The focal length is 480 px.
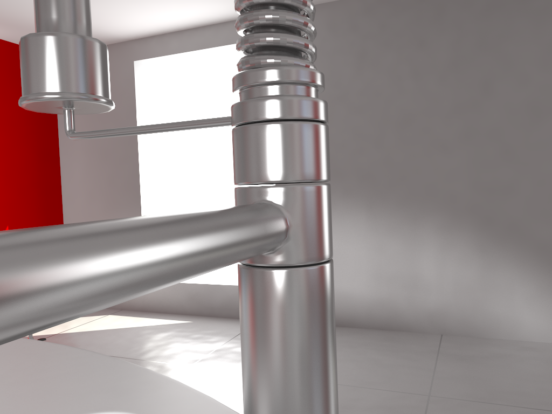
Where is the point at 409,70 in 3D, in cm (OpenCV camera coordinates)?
(100, -102, 358)

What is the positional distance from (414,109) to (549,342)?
1891 mm

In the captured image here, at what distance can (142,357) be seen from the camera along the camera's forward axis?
335cm

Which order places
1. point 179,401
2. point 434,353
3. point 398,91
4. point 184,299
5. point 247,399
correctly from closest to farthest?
point 247,399
point 179,401
point 434,353
point 398,91
point 184,299

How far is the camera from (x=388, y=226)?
3.70 meters

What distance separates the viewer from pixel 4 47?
4387mm

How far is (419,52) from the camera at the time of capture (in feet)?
11.6

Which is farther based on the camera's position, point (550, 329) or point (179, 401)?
point (550, 329)

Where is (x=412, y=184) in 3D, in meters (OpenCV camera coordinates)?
(1.03, -0.17, 3.61)

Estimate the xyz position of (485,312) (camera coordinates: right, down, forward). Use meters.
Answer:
(1.52, 0.77, 3.46)

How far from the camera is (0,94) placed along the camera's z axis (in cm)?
434

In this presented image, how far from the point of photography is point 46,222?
188 inches

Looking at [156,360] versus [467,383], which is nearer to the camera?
[467,383]

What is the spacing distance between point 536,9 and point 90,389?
144 inches

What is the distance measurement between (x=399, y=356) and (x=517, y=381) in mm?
725

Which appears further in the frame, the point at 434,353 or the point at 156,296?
the point at 156,296

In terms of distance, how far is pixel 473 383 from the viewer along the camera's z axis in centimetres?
271

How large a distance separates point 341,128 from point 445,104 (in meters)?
0.79

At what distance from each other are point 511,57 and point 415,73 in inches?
25.3

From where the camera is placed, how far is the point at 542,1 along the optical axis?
10.6ft

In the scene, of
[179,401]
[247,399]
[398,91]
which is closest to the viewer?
[247,399]

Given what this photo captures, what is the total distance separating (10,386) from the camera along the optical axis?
674 millimetres

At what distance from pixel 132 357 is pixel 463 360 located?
2.22 m
